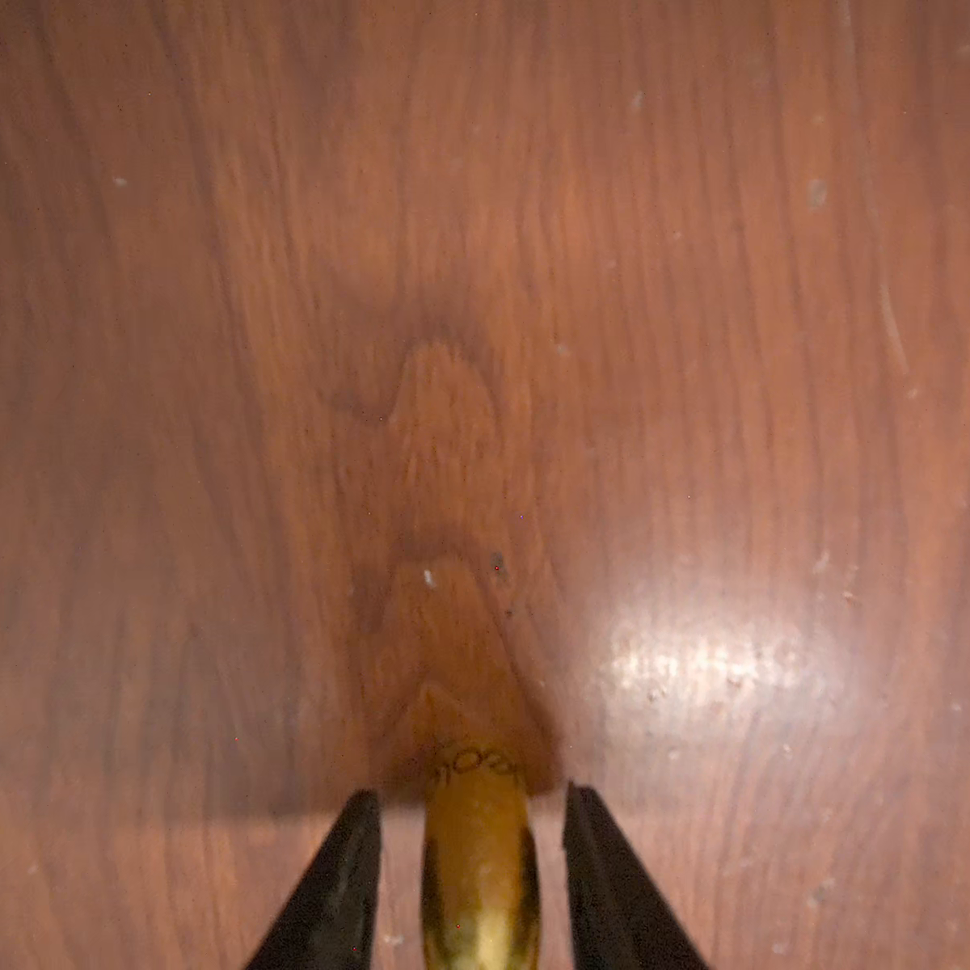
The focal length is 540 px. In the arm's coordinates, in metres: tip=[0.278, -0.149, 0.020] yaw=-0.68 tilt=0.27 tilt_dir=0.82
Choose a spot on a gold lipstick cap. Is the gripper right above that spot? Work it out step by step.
Gold lipstick cap: at (478, 847)
Going straight down, the gripper lands at: (478, 807)
Error right in the picture ≈ 0.000 m
Error up in the picture ≈ 0.003 m
Picture right, in the arm's axes = (cos(yaw), sin(yaw)) = (cos(-0.68), sin(-0.68)) = (0.778, -0.629)
Picture up, in the arm's axes = (-sin(yaw), cos(yaw)) = (0.629, 0.778)
Move = error right × picture right + error up × picture up = 0.000 × (0.778, -0.629) + 0.003 × (0.629, 0.778) = (0.002, 0.002) m
New position = tip + move = (0.278, -0.149) + (0.002, 0.002) = (0.280, -0.147) m
Distance to move = √(0.002² + 0.002²) = 0.003 m
Lined up (within 0.02 m)? 0.003 < 0.02, so yes
